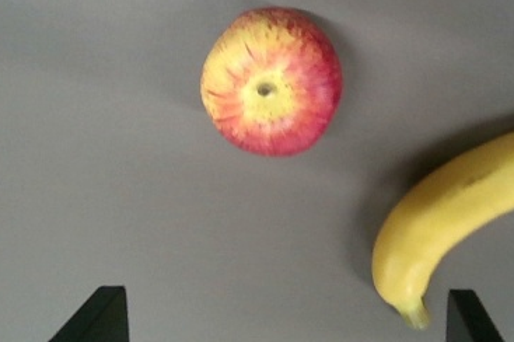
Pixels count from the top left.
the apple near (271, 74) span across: 67 millimeters
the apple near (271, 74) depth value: 262 millimeters
